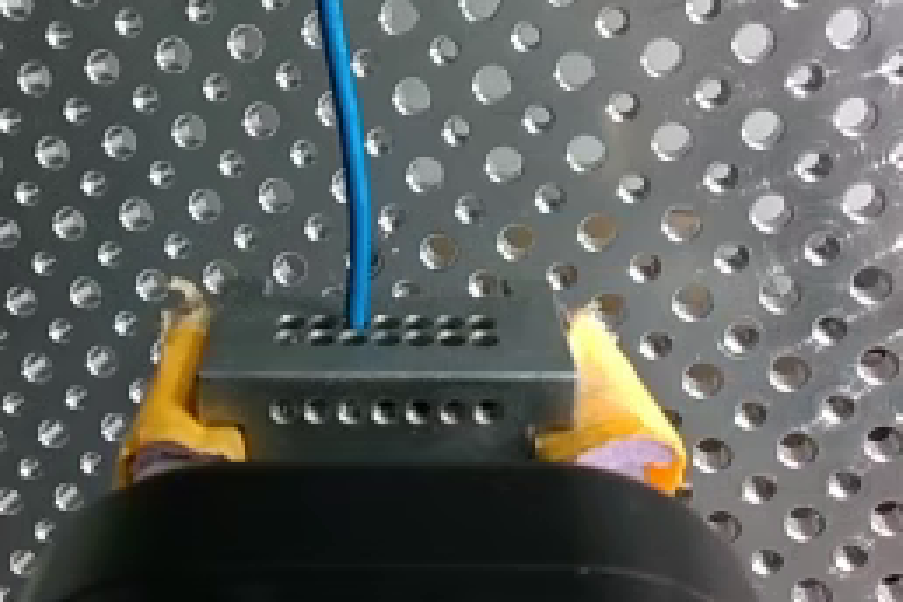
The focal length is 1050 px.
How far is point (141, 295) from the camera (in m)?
0.290
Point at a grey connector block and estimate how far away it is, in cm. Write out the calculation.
Location: (439, 386)
Edge pixels: (200, 378), (571, 373)
Span in the image = √((571 − 200)² + (378 − 373)²) = 371 px
Real span ≈ 4.0 cm
Distance from the camera = focal length × real span / span in the image = 1050 × 4.0 / 371 = 11.3 cm
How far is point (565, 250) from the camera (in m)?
0.262
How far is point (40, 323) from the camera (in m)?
0.298
